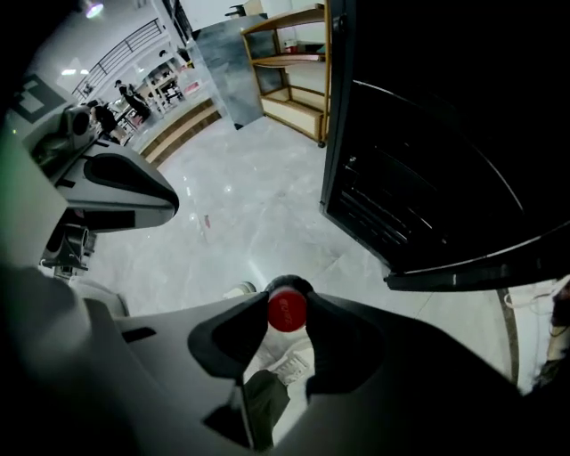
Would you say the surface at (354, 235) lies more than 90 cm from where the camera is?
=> no
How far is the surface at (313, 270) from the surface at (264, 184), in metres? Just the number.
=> 0.494
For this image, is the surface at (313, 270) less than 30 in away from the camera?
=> yes
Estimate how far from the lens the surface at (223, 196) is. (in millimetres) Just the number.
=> 723
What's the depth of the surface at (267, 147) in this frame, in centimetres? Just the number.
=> 81.4
